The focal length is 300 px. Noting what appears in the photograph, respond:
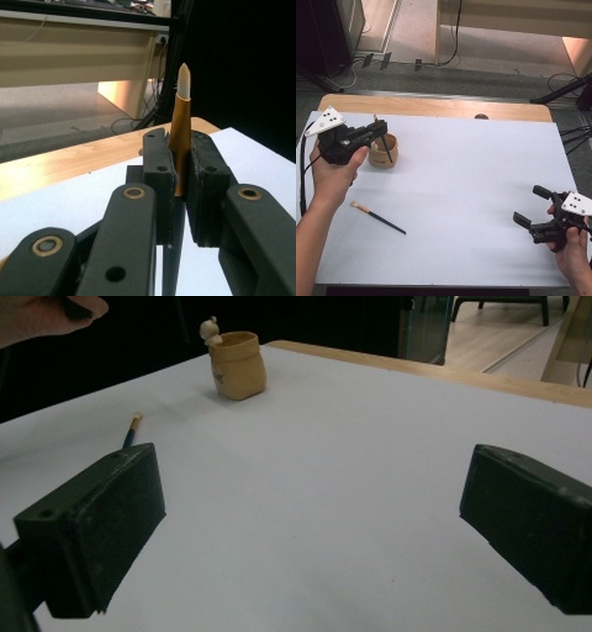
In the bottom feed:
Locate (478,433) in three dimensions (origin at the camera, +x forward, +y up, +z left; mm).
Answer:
(294, 29, -178)

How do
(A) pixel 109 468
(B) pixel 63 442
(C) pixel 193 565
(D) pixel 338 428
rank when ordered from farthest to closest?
1. (B) pixel 63 442
2. (D) pixel 338 428
3. (C) pixel 193 565
4. (A) pixel 109 468

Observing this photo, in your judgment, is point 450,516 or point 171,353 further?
point 171,353

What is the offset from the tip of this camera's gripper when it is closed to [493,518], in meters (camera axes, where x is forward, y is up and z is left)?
(-0.033, -0.008, -0.043)

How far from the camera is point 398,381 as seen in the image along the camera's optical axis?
1.381 ft

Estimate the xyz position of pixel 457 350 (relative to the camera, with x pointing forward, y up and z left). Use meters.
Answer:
(2.411, 0.908, -1.294)

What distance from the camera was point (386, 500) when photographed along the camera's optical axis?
0.783ft

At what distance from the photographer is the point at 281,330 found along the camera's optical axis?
4.430 ft

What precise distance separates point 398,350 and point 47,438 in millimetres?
1482

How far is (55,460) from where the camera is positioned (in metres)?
0.36

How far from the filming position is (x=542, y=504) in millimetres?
65

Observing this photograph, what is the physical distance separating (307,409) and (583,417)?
0.28 metres

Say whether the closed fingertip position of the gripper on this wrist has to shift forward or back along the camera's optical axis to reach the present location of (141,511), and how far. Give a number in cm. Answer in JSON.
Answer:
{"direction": "back", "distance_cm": 3.3}

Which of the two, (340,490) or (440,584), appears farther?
(340,490)

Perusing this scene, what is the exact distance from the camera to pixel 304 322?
1.45 m

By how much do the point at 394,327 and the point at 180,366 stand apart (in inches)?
46.53

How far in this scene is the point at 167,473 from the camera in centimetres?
31.3

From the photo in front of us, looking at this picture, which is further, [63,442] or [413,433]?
[63,442]

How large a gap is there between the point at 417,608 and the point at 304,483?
0.445 feet

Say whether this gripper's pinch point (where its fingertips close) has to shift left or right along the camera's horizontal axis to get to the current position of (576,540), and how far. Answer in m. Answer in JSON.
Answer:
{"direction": "right", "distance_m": 0.045}

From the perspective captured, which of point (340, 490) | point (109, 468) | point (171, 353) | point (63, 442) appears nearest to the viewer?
point (109, 468)

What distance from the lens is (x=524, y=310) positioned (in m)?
3.02

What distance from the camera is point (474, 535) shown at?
0.20 m

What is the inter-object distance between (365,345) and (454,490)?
142.6 centimetres

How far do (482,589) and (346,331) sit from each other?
1497mm

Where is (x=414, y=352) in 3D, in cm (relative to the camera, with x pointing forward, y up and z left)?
(170.1, 62.4, -67.6)

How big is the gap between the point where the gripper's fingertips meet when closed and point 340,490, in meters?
0.15
